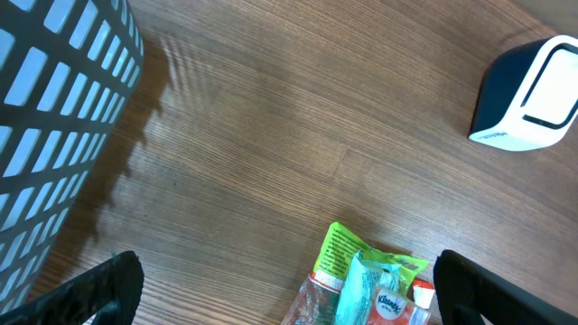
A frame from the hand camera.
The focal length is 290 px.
Input: how far from the green packet are the gripper tips right now
(in millimetres)
Output: 257 mm
Input: how far is the white barcode scanner in front of gripper along the direction its pointing
(in millimetres)
Output: 251 mm
Input: how far sideways is the white barcode scanner from the tool tip
(in millimetres)
Output: 268 mm right
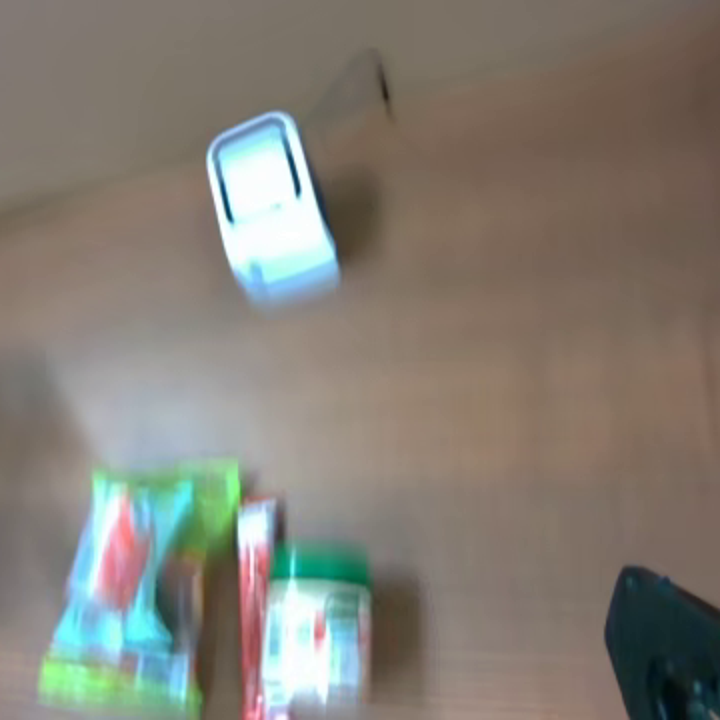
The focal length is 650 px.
Input: how far from the green packet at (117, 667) are the gripper tips right now
(in millimetres)
Output: 433 mm
Input: how far is the jar in front of gripper along the direction its pointing
(in millimetres)
Output: 202 mm
Input: how far sideways is the jar from the tool tip
(in millimetres)
Output: 11 mm right
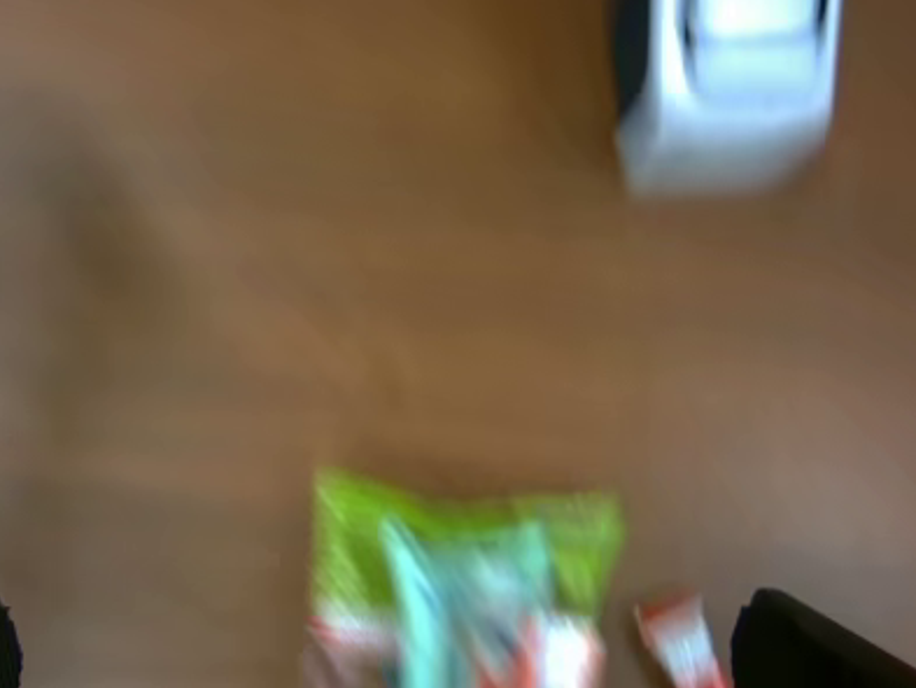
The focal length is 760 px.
Input: how far from the green packet are the gripper tips right now
(in millimetres)
Output: 303 mm
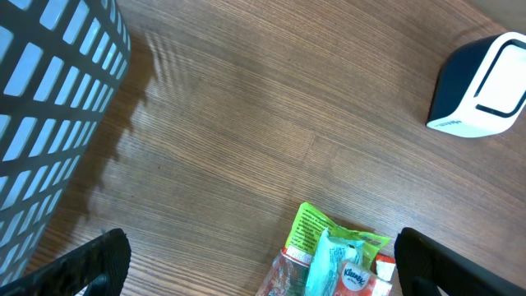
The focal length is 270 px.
Input: how far from the green packet are the gripper tips right now
(in millimetres)
Output: 256 mm
